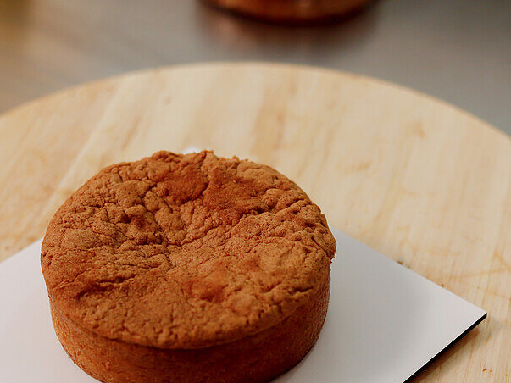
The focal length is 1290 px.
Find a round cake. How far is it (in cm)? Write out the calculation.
Pixel: (189, 274)
Opposite edges: (46, 280), (329, 271)
Apparent size = √((329 − 46)² + (280 − 271)²) = 283 px
Physical size ≈ 14.1 cm
Distance from the camera = focal length × physical size ÷ apparent size = 1290 × 14.1 ÷ 283 = 64.3 cm
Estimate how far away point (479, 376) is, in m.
0.660
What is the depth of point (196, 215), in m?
0.684
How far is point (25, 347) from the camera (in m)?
0.666
